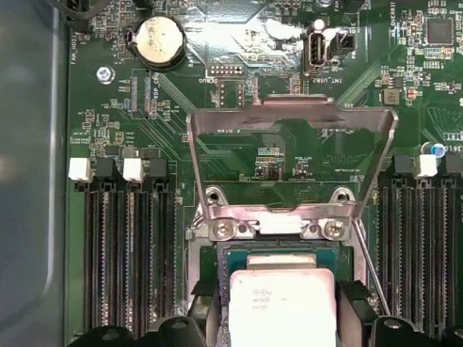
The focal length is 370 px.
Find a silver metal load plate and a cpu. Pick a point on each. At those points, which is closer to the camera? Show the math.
Silver metal load plate: pixel (293, 112), depth ≈ 16.3 cm
Cpu: pixel (283, 310), depth ≈ 13.4 cm
Depths: 13.4 < 16.3
Answer: cpu
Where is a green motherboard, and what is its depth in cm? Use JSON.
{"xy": [239, 61], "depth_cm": 16.3}
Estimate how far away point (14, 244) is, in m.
0.129
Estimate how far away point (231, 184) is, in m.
0.161
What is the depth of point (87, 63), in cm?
16.0
